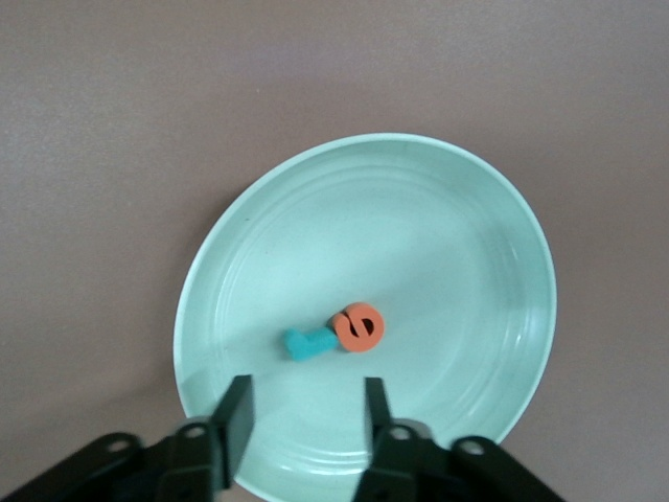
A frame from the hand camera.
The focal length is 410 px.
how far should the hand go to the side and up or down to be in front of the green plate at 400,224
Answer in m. right by 0.045 metres and up by 0.068 metres
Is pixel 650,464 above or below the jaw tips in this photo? below
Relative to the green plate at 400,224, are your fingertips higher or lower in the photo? lower
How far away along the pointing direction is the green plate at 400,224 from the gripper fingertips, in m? 0.058 metres
